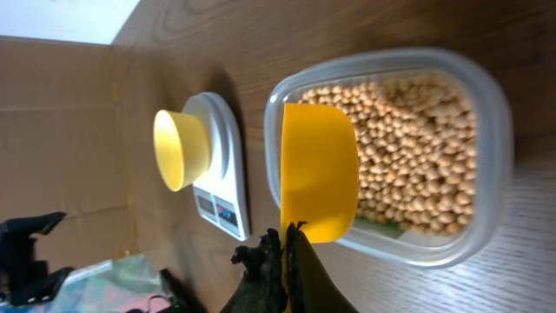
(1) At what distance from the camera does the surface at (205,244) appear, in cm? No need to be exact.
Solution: 58
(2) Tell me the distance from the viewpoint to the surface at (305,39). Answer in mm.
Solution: 287
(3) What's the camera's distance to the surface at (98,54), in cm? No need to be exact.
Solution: 102
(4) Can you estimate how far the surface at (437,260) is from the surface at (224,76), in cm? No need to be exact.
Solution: 36
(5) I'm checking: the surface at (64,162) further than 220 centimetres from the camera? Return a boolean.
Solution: false
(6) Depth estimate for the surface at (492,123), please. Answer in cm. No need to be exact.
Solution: 12
